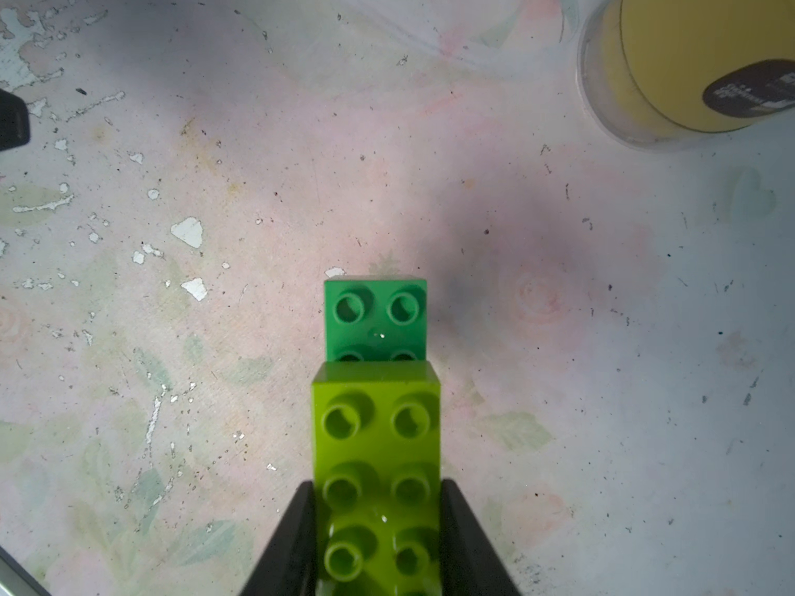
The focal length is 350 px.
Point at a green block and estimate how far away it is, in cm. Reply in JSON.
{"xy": [376, 401], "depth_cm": 8.2}
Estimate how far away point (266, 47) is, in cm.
23.2
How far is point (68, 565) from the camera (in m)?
0.256
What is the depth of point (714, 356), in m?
0.259
